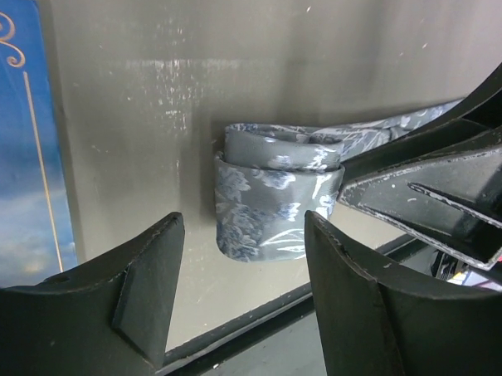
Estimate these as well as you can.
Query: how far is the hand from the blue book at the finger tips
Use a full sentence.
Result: Distance from the claw tips to the blue book is estimated at 0.093 m.
